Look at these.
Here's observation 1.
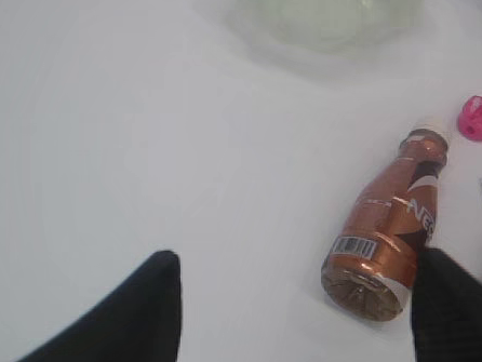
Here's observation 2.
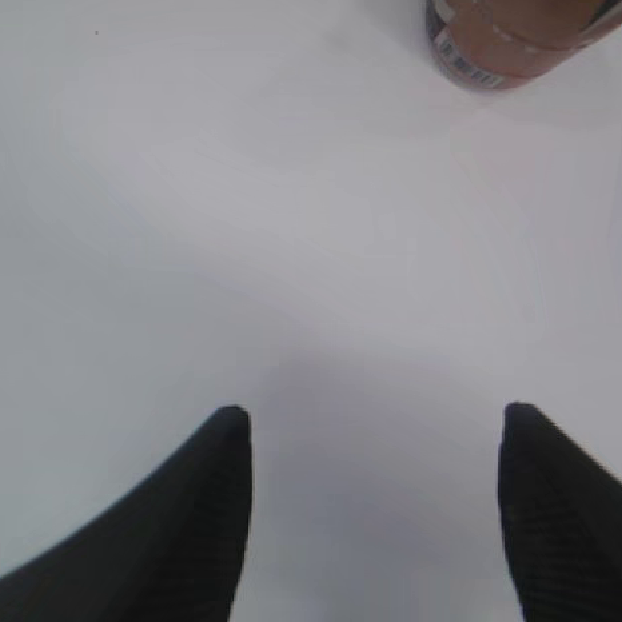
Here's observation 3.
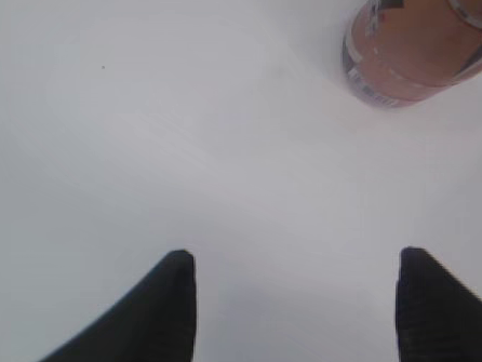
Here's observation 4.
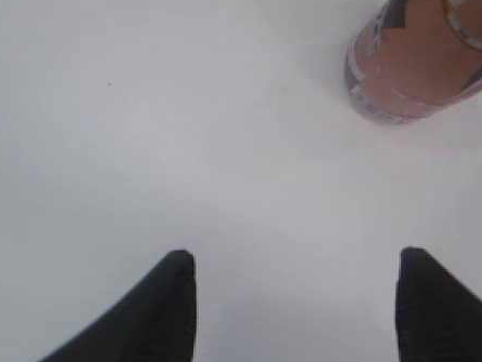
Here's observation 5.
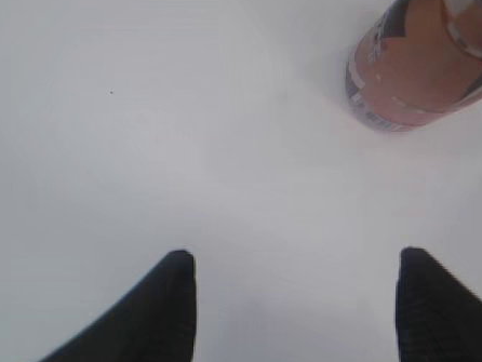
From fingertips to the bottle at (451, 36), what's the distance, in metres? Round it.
Close to 0.11 m.
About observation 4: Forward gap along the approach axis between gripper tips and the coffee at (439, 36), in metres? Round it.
Around 0.09 m to go.
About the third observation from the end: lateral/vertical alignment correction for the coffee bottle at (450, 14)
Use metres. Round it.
Correction is 0.05 m to the right and 0.05 m up.
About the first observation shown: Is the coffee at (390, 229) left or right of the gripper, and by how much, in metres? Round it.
0.06 m to the right, approximately.
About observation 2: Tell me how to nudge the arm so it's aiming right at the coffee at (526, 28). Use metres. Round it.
0.04 m to the right and 0.07 m up to line up with the coffee at (526, 28).
